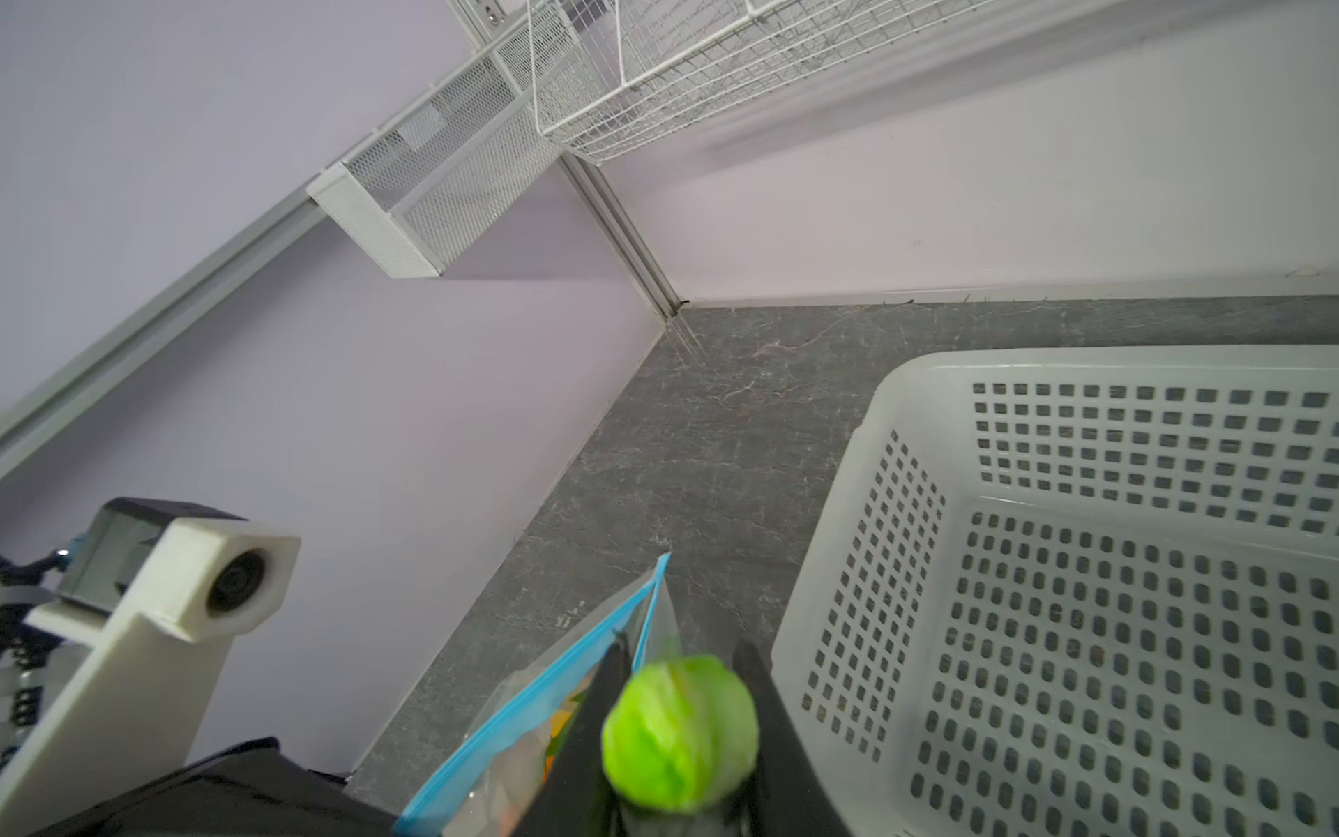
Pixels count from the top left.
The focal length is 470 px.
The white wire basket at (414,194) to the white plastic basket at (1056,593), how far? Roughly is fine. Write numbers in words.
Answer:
Fifty-four centimetres.
